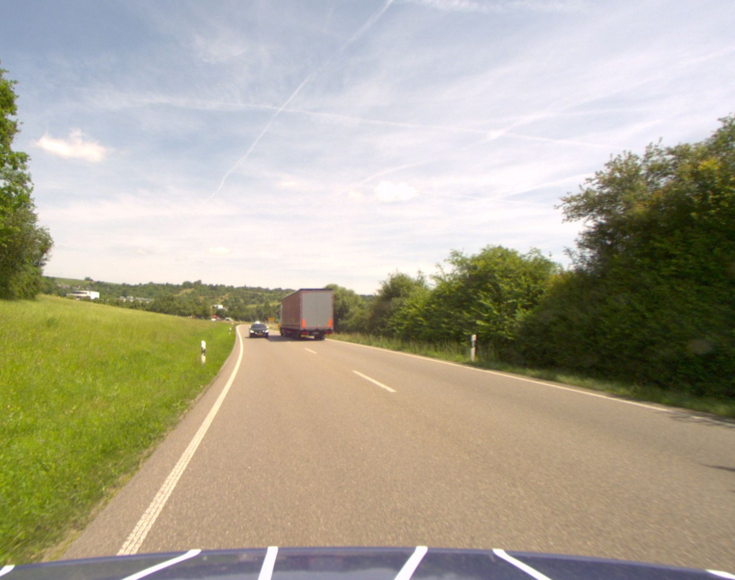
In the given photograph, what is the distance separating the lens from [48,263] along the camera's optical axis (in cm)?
3978

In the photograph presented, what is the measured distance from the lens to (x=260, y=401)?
29.2 ft

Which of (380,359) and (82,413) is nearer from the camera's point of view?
(82,413)

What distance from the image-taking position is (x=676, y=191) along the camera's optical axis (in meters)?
12.6

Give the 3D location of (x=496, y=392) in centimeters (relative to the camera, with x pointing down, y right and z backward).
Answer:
(229, 263, -1030)

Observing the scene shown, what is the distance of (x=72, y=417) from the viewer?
21.1 feet

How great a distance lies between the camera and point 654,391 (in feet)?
36.1

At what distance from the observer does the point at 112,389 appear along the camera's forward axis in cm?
916

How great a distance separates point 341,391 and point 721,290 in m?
7.76

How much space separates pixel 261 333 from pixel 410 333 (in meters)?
19.5

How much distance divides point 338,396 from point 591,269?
31.0 ft

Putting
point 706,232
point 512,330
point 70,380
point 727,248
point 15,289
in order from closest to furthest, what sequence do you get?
point 70,380, point 727,248, point 706,232, point 512,330, point 15,289

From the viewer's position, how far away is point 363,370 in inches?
572

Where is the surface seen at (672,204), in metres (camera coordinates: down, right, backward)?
(-1.90, 6.84, -12.38)

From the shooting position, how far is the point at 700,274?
1105cm

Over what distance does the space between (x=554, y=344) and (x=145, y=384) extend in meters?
12.4

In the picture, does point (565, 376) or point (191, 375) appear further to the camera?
point (565, 376)

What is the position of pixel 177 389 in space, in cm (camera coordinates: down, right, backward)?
(228, -441, -929)

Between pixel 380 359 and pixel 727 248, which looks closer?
pixel 727 248

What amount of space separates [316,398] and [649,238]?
931cm

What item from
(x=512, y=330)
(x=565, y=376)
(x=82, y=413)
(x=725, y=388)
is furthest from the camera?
(x=512, y=330)

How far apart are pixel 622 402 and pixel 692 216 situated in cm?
481

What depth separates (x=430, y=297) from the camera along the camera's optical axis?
26.5 m
